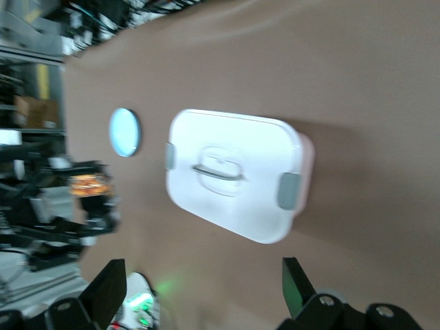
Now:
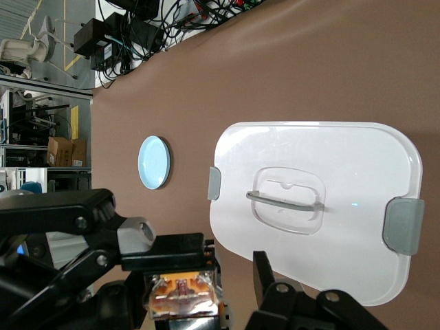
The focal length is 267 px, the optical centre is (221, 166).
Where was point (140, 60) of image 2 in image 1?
[110, 34]
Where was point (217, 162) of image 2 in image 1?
[172, 140]
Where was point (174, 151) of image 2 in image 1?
[143, 124]
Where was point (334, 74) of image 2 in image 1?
[268, 70]
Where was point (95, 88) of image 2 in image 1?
[66, 55]
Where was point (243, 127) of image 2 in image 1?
[192, 113]
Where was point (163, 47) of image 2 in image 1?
[132, 23]
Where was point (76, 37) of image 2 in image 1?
[42, 1]
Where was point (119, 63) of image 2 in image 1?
[89, 33]
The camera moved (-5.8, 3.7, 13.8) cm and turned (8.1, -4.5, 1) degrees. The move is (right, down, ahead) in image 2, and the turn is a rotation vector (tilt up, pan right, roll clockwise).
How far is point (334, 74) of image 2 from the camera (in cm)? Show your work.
Same point in image 1: (268, 70)
Lens distortion: small
Without the rotation = (268, 70) rotated by (-8.1, 4.5, -1) degrees = (286, 109)
Disparity in x = 286 − 334 = -48 px
Pixels from centre = 286 − 221 = 65 px
Depth = (focal length × move right − pixels from centre × move ahead) ÷ disparity = (267 × (-5.8) − 65 × 13.8) ÷ (-48) = (-1548.6 − 897) ÷ (-48) = -2445.6 ÷ (-48) = 50.9 cm
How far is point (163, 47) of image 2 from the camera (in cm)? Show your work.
Same point in image 1: (132, 23)
Lens distortion: small
Without the rotation = (132, 23) rotated by (-8.1, 4.5, -1) degrees = (157, 72)
Disparity in y = 72 − 47 = 25 px
Pixels from centre = 72 − 166 = -94 px
Depth = (focal length × move down − pixels from centre × move ahead) ÷ disparity = (267 × 3.7 − (-94) × 13.8) ÷ 25 = (987.9 − (-1297.2)) ÷ 25 = 2285.1 ÷ 25 = 91.4 cm
